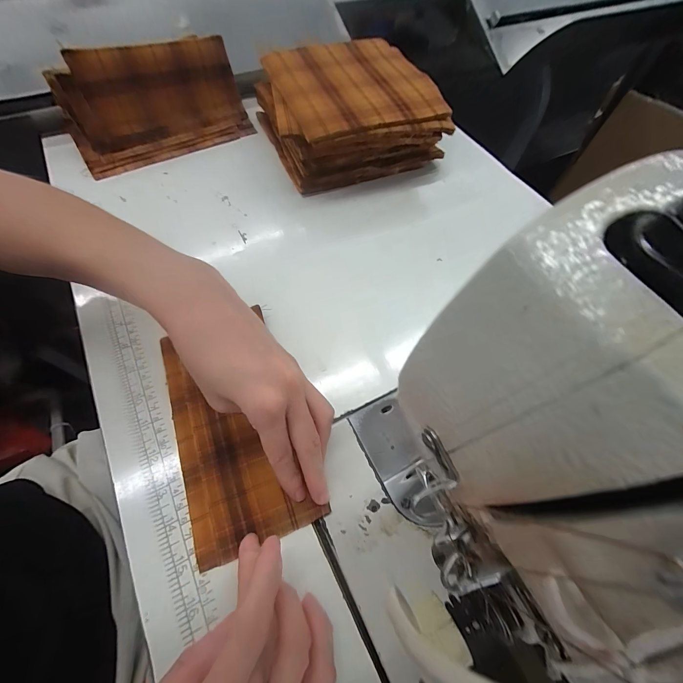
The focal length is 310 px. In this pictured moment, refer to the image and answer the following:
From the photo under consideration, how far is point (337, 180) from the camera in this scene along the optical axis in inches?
15.13

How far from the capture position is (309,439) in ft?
0.66

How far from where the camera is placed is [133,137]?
0.40m

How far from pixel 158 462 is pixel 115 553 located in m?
0.19

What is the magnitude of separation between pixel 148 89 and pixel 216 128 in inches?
3.26

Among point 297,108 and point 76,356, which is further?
point 76,356

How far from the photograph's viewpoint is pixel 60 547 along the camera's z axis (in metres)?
0.36

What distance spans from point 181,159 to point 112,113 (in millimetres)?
86

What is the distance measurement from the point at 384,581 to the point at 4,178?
37.1 cm

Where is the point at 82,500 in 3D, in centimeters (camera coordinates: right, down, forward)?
(-27.9, 17.0, 33.8)

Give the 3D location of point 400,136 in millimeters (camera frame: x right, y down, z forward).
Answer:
(67, -232, 355)

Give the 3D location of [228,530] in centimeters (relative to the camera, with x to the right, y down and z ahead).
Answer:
(-7.6, 12.8, 21.2)

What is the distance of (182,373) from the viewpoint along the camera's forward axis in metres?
0.27

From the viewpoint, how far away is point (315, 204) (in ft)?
1.26

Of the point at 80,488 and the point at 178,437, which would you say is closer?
the point at 178,437

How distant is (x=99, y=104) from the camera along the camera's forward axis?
37.8 centimetres

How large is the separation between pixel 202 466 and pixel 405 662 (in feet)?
0.58

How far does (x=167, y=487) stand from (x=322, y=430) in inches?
4.72

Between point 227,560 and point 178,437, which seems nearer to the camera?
point 227,560

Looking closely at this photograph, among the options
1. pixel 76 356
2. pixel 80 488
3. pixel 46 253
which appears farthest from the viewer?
pixel 76 356

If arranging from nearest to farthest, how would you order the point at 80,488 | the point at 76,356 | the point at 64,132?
the point at 80,488 < the point at 64,132 < the point at 76,356

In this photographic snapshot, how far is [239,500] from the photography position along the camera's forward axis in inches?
8.70

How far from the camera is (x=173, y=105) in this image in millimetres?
411
